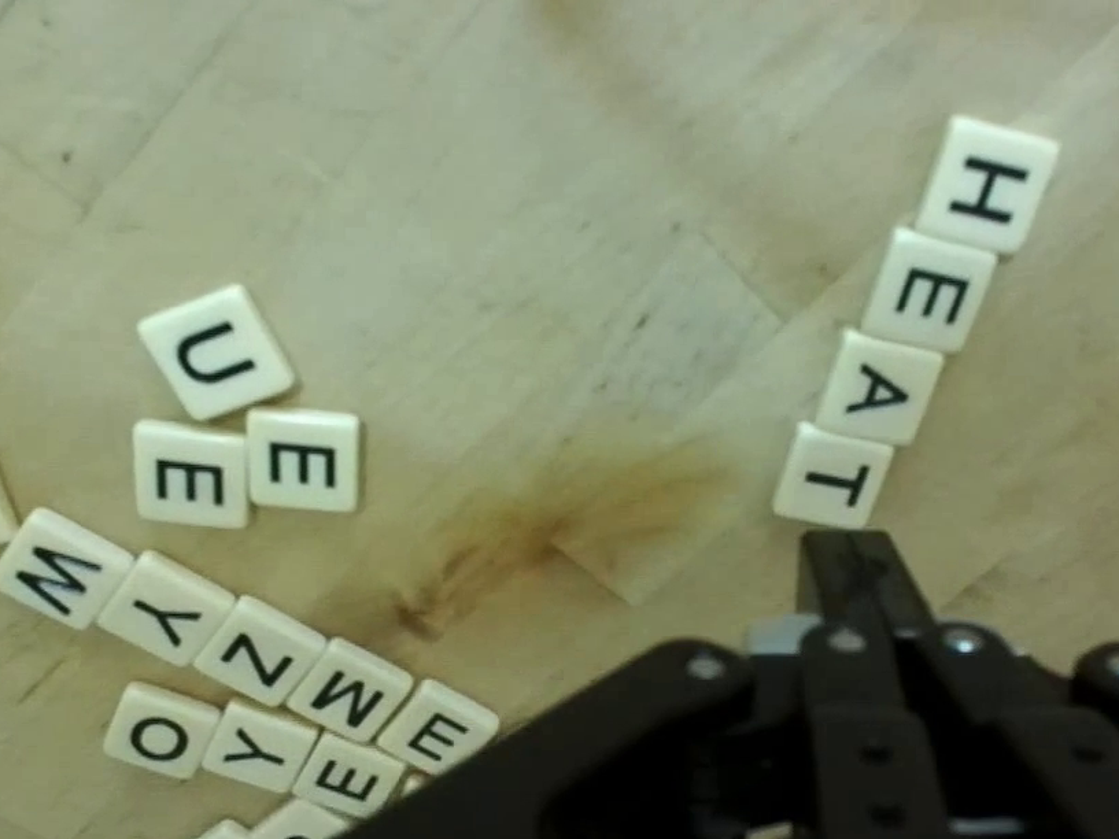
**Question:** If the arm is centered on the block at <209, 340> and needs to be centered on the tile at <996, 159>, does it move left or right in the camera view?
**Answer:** right

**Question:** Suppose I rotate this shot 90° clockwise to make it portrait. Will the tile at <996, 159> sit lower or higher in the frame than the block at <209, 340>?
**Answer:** lower

